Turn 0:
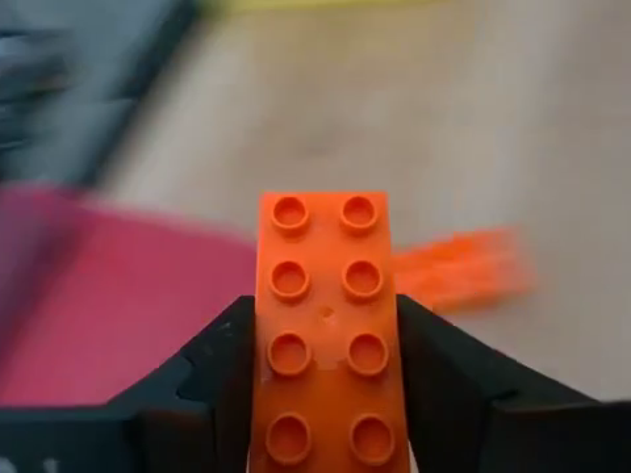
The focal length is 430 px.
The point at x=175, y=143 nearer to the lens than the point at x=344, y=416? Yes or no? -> no
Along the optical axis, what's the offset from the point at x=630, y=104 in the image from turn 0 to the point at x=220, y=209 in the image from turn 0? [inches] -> The point at x=220, y=209 in the image from turn 0 sits 2.5 inches further back.
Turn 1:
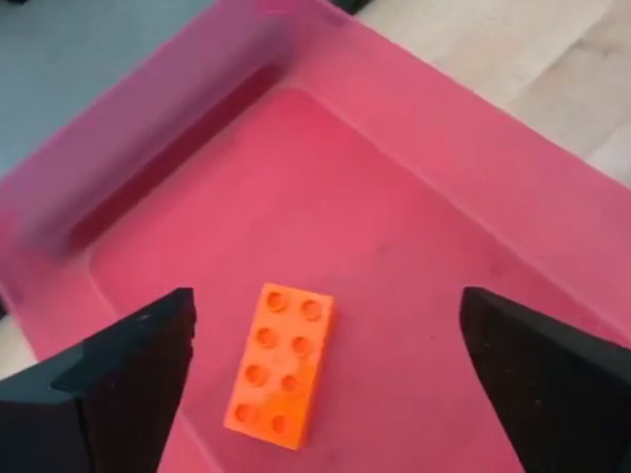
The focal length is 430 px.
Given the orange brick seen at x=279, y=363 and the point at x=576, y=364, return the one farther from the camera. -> The orange brick seen at x=279, y=363.
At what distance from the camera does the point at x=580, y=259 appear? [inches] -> Estimated at 6.9 inches.
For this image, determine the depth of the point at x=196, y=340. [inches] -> 8.3 inches from the camera.
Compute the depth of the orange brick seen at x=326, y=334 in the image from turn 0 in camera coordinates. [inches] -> Estimated at 3.5 inches.
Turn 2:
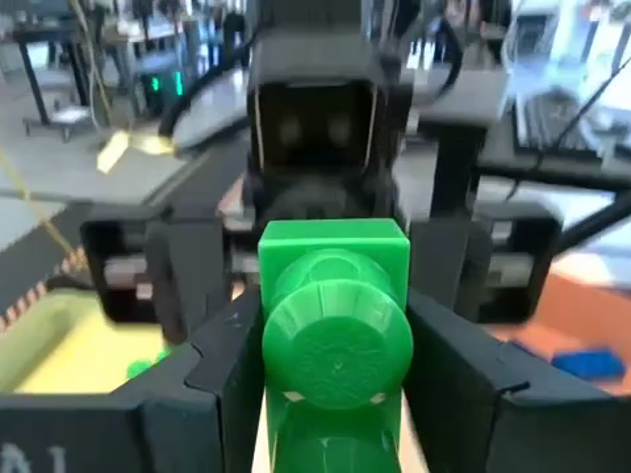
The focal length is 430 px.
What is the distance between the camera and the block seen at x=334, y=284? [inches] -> Somewhere near 3.1 inches.
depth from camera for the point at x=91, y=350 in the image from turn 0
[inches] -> Maybe 10.9 inches.
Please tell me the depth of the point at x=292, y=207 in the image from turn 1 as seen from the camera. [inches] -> Close to 9.0 inches.
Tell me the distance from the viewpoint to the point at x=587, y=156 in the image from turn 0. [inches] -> Maybe 8.9 inches.
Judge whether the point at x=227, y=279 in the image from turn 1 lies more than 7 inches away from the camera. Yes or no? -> yes
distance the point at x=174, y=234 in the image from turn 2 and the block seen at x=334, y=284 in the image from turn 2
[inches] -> Roughly 3.6 inches.
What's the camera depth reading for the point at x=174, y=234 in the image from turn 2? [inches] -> Approximately 5.9 inches.
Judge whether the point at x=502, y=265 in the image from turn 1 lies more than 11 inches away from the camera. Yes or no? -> no
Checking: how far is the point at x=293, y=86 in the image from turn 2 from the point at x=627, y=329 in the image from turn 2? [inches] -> About 19.6 inches, straight-line.
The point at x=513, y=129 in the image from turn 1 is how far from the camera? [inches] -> 6.2 inches or so.
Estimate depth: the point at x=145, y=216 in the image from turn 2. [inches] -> Approximately 6.3 inches.
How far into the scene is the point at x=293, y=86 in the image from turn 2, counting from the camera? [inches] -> 5.9 inches, roughly.
